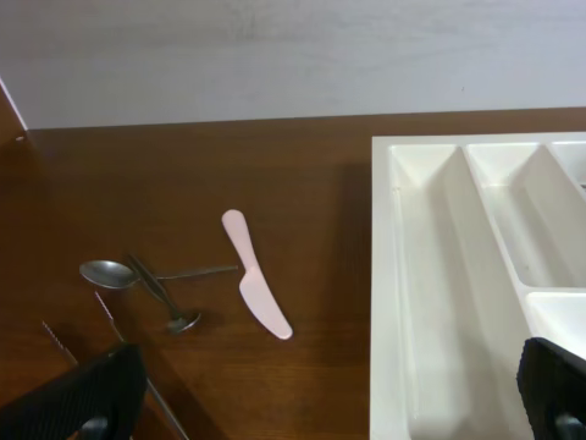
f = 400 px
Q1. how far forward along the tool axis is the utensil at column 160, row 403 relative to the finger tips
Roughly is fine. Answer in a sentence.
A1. It's 102 millimetres.

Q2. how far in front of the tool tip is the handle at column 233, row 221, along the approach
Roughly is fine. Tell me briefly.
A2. Approx. 290 millimetres.

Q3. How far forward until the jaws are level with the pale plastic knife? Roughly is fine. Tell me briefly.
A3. Roughly 194 millimetres ahead of the tips.

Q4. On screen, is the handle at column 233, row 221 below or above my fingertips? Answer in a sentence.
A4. The handle at column 233, row 221 appears above the fingertips in the image.

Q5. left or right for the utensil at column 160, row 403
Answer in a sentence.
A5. That's left.

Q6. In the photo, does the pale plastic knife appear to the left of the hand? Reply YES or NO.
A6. YES.

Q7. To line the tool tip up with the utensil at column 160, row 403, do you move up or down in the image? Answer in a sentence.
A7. Go down.

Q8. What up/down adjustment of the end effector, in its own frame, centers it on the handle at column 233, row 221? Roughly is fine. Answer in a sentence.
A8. Move the gripper 105 millimetres down.

